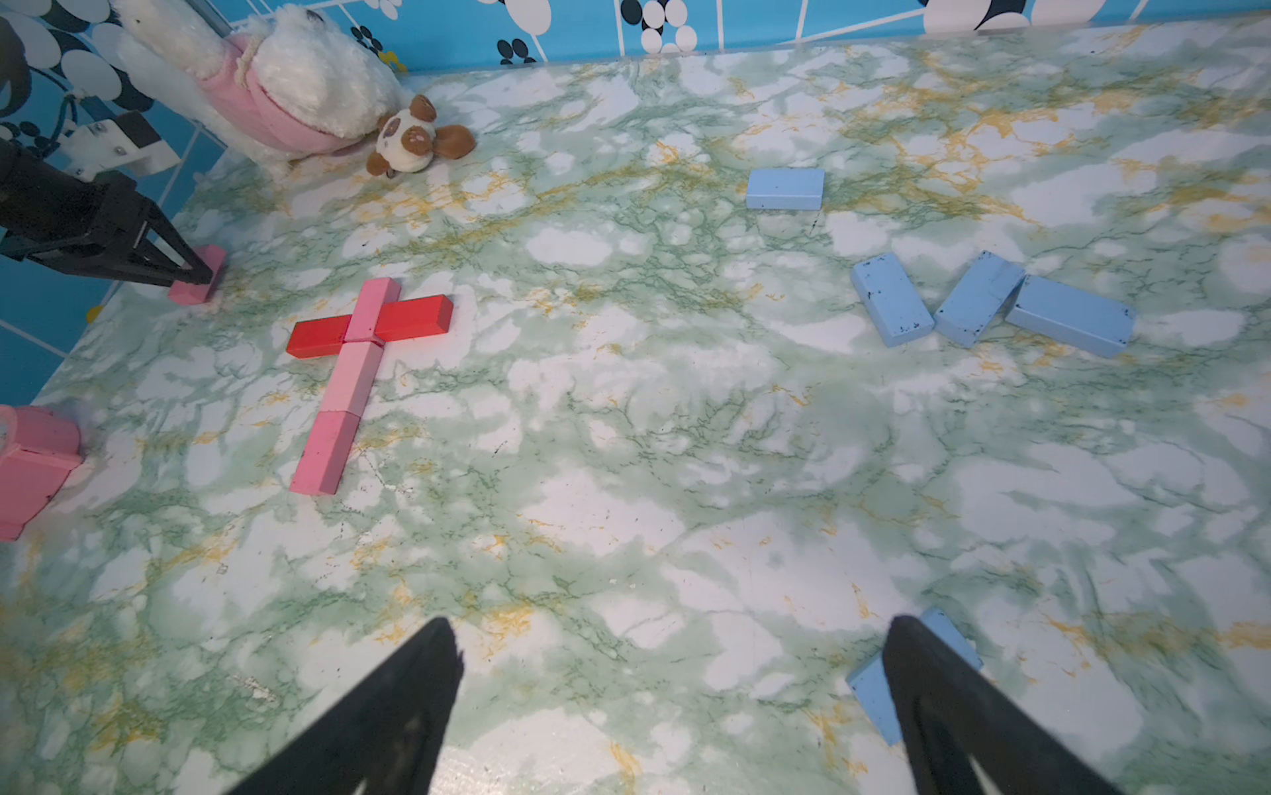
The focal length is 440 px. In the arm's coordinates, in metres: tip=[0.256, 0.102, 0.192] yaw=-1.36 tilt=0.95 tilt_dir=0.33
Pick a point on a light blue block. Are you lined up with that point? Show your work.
Light blue block: at (868, 687)
Where the gripper would land, going straight down: (713, 637)
Gap right in the picture ≈ 0.077 m
Gap up in the picture ≈ -0.021 m
Picture right, in the arm's axes = (cos(yaw), sin(yaw)) = (cos(-1.36), sin(-1.36)) = (0.209, -0.978)
Picture up, in the arm's axes = (-sin(yaw), cos(yaw)) = (0.978, 0.209)
Move = gap right * picture right + gap up * picture up = 0.077 * (0.209, -0.978) + (-0.021) * (0.978, 0.209) = (-0.004, -0.080) m
New position = tip + move = (0.256, 0.102) + (-0.004, -0.080) = (0.252, 0.022) m
Distance to move = sqrt((-0.004)^2 + (-0.080)^2) = 0.080 m
Lined up (within 0.02 m)? 0.080 >= 0.02, so no
